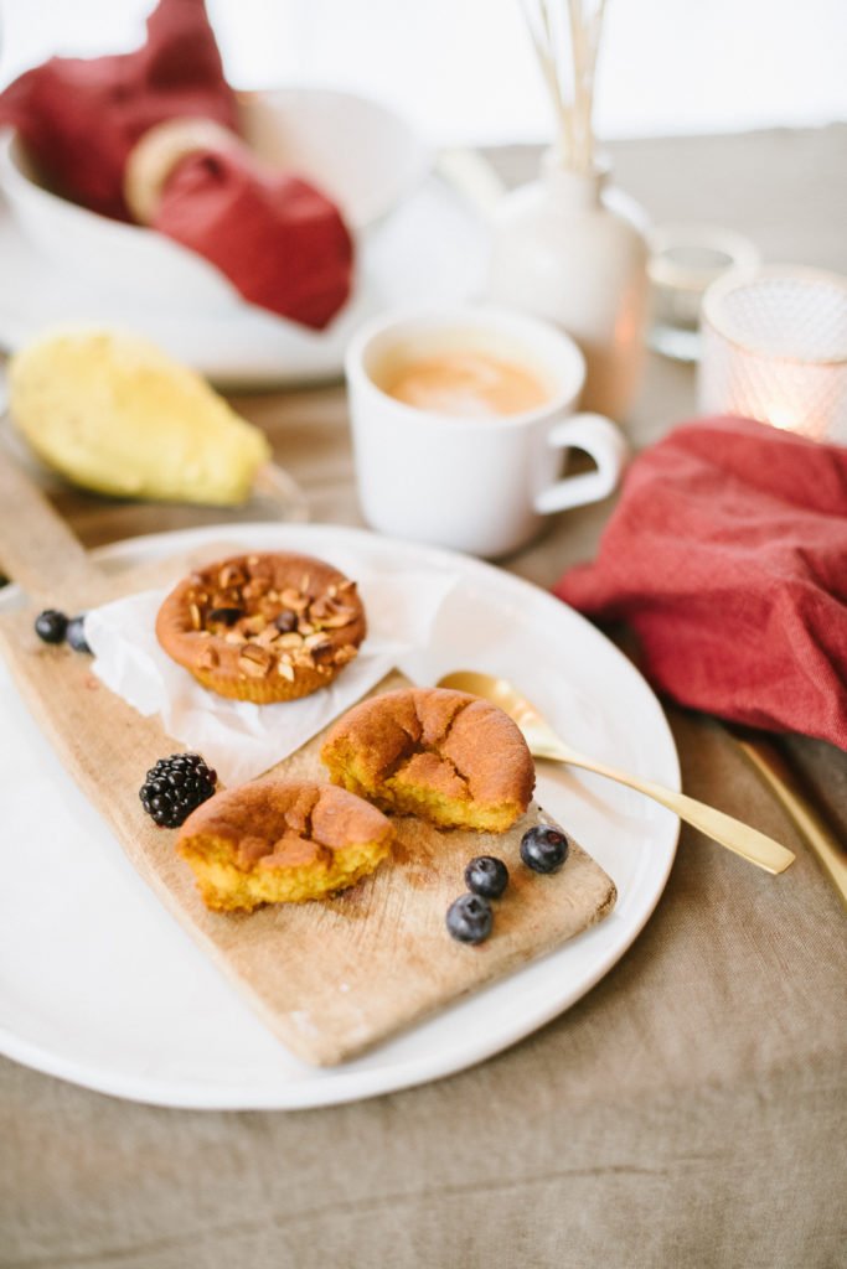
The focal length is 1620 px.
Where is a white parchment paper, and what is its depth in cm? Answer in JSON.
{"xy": [246, 720], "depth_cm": 54.3}
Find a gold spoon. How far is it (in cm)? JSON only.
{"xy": [656, 792], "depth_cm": 51.4}
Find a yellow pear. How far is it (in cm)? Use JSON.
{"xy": [130, 420], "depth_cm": 62.2}
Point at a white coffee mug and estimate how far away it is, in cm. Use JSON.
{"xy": [473, 452], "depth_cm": 60.3}
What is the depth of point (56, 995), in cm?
46.5
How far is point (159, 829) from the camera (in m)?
0.501
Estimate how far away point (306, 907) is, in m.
0.484
